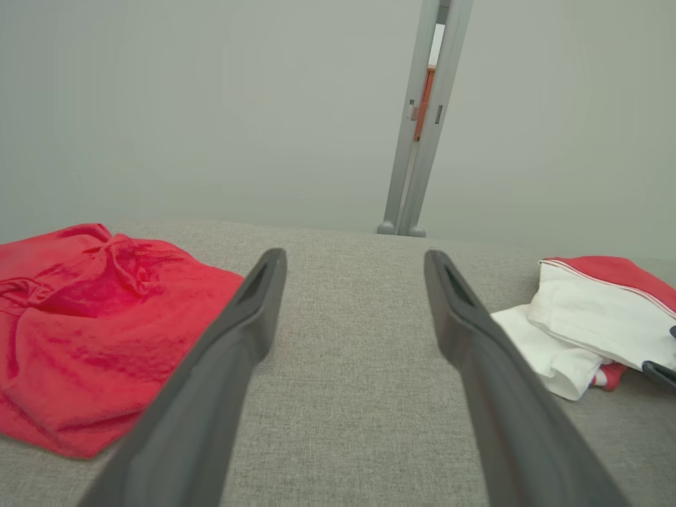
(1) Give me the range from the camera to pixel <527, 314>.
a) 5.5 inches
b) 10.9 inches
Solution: b
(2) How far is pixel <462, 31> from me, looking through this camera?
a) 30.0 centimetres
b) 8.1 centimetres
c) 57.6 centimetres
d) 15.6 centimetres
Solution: c
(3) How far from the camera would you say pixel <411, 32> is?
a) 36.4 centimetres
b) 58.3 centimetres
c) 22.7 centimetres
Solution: b
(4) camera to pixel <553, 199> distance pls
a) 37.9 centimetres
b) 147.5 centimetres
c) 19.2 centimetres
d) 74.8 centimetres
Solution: d
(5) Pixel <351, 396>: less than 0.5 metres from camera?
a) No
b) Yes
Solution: b
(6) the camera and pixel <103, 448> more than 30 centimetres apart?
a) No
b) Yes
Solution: a
